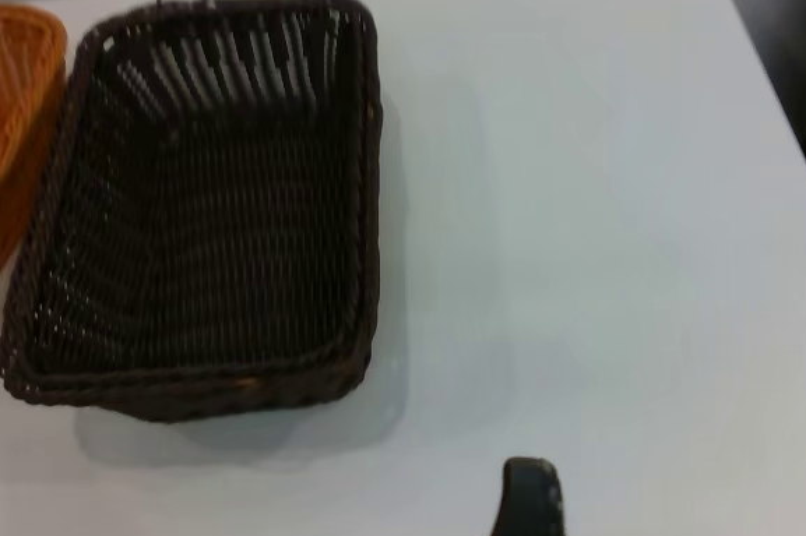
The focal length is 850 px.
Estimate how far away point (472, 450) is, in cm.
50.2
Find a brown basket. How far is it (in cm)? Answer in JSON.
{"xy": [197, 274], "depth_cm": 57.3}
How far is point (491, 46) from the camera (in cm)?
67.2
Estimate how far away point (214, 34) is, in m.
0.604
